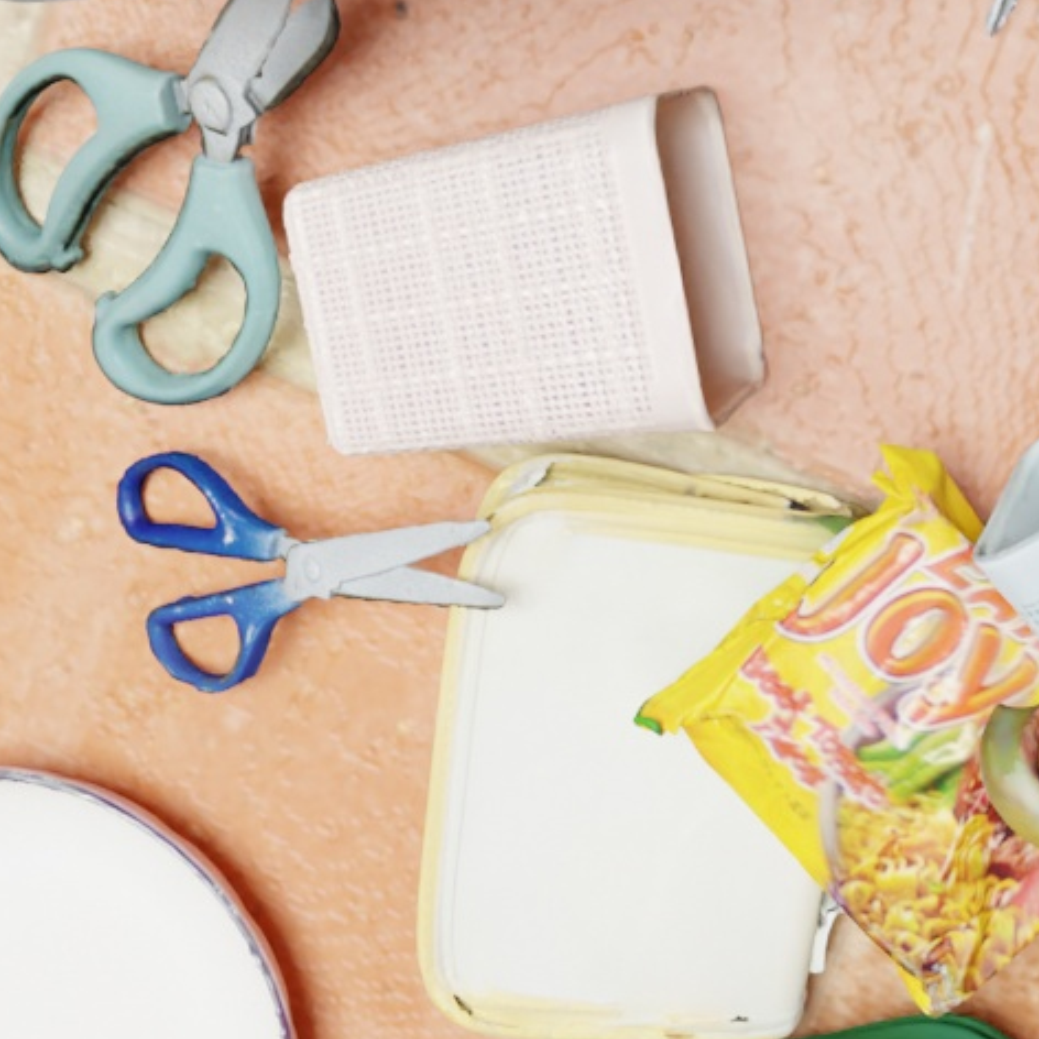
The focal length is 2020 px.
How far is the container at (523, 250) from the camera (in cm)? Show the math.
Opposite edges: (305, 331), (745, 243)
True span ~ 12.7 cm
Span in the image = sqrt((745 - 305)**2 + (331 - 243)**2) = 449 px
Depth = focal length * true span / span in the image = 2020 * 12.7 / 449 = 57.1 cm
